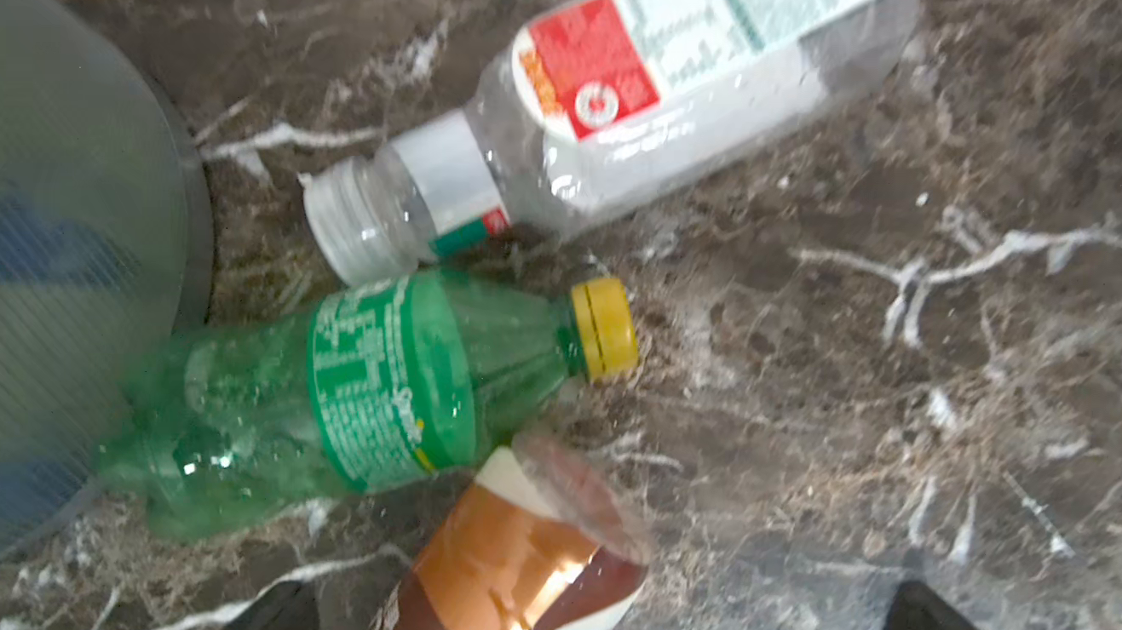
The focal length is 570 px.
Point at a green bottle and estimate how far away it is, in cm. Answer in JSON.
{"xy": [381, 389], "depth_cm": 16.0}
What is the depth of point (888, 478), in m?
0.212
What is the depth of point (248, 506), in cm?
17.2
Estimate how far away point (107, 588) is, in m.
0.211
